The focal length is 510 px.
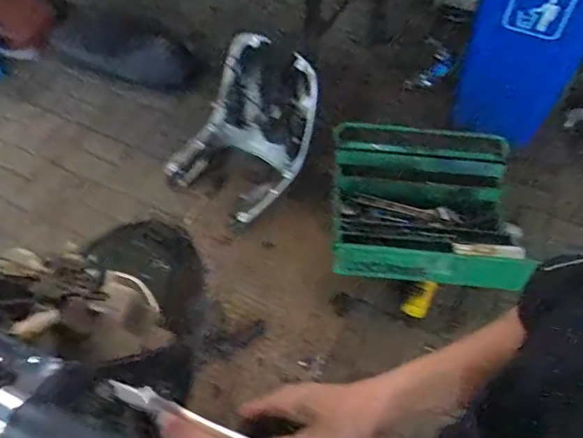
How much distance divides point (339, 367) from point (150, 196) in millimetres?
860

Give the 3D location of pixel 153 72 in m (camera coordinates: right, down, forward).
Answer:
(-0.580, -0.615, 2.161)

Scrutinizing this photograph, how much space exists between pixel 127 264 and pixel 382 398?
30.83 inches

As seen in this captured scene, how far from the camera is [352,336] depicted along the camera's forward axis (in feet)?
5.05

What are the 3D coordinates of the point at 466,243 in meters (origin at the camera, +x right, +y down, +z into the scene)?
(0.492, 0.069, 1.439)

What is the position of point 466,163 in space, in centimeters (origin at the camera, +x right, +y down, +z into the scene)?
(56.8, -18.0, 167.0)

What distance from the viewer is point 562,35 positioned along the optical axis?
1.71m

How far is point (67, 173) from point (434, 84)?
1537mm

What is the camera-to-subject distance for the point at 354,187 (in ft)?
5.59

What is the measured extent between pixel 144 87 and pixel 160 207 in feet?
2.15

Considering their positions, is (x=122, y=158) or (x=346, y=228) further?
(x=122, y=158)

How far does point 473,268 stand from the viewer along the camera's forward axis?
1388 millimetres

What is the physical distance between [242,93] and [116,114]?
25.92 inches

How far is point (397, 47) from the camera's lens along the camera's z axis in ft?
7.19

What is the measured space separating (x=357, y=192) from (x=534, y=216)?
1.995 ft

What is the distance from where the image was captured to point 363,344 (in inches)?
60.31

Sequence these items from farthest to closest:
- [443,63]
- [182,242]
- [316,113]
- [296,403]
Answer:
[443,63] > [316,113] > [182,242] > [296,403]

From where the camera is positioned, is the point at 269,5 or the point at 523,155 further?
the point at 269,5

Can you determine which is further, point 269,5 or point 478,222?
point 269,5

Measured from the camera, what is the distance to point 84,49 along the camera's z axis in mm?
2121

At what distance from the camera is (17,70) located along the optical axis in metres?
2.07

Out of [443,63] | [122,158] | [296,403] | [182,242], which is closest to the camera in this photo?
[296,403]

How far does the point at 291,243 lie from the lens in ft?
5.46
